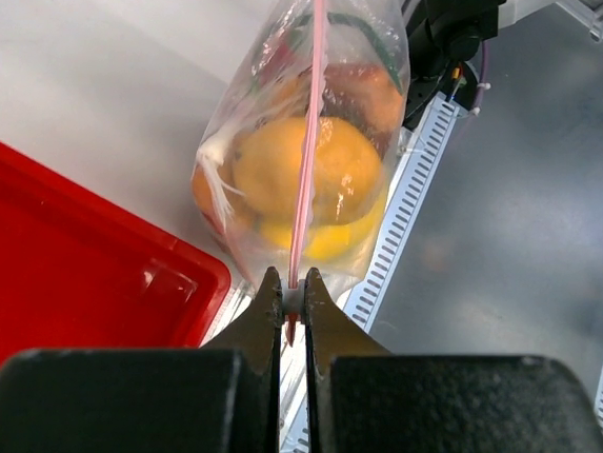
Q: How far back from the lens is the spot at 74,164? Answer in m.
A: Around 0.416 m.
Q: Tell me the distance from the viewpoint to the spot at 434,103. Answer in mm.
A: That's 555 mm.
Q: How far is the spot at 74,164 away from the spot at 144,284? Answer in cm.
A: Around 14.3 cm, point to point.
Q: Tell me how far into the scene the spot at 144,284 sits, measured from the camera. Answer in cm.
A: The depth is 41.3 cm.
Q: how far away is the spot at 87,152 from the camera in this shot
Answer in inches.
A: Depth: 16.6 in.
